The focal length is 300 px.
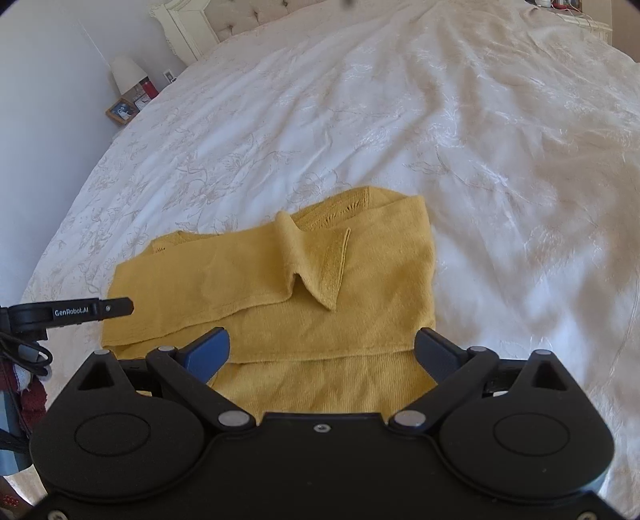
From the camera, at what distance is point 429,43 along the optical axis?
0.510 meters

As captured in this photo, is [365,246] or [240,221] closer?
[365,246]

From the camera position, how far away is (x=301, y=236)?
296mm

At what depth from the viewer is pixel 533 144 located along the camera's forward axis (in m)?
0.260

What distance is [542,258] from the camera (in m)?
0.201

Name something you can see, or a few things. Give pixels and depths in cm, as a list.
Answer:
- lamp (126, 72): 119.4 cm

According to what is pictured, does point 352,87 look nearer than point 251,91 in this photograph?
Yes

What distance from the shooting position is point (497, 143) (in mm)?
283

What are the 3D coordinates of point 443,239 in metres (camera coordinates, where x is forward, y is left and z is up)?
(0.253, -0.107, 0.020)

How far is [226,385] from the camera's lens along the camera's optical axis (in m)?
0.234

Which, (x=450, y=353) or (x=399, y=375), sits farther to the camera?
(x=399, y=375)

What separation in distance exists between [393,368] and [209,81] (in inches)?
38.56

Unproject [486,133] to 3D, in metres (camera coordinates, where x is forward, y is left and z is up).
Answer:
(0.297, -0.196, 0.156)

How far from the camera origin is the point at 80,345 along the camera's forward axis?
0.333 m

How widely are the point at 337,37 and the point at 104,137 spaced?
1.534 m

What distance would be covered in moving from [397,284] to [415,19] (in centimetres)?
86.0

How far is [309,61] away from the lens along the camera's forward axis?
61.5 cm

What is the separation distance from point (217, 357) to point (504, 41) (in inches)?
29.74
